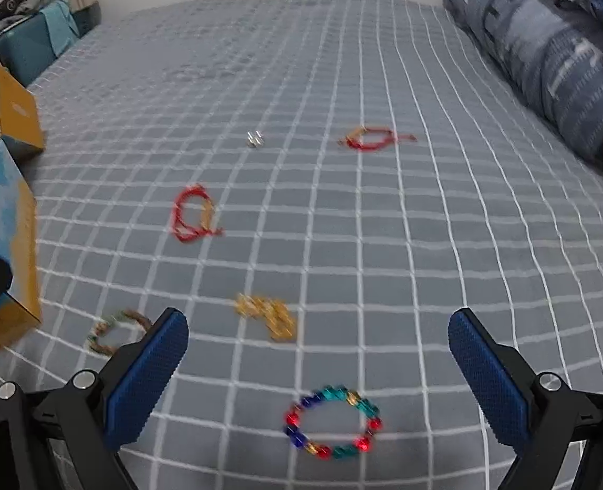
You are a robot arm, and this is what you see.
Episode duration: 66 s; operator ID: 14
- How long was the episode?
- 66 s
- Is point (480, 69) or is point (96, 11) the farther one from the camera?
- Point (96, 11).
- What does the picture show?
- A gripper with two blue-padded fingers is over a grey checked cloth surface with several bracelets and other small jewellery items spread on it.
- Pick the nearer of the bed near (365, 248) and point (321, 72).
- The bed near (365, 248).
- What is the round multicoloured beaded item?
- A beaded bracelet
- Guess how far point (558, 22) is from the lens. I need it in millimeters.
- Around 361 mm.
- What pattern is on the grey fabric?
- It has a grid of white lines.
